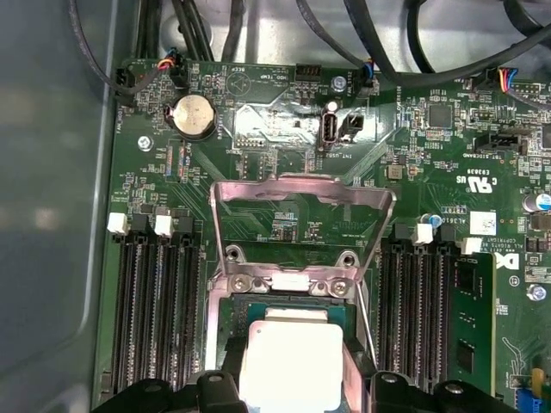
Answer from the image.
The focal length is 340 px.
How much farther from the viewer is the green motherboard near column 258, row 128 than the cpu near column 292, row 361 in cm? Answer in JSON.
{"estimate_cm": 2.3}

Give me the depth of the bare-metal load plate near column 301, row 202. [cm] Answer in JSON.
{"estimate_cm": 16.7}

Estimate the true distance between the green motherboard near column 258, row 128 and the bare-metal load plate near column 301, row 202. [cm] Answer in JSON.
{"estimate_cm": 4.2}

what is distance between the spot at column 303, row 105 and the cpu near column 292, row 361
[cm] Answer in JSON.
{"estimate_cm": 12.0}

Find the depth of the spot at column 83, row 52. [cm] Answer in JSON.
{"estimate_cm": 14.4}

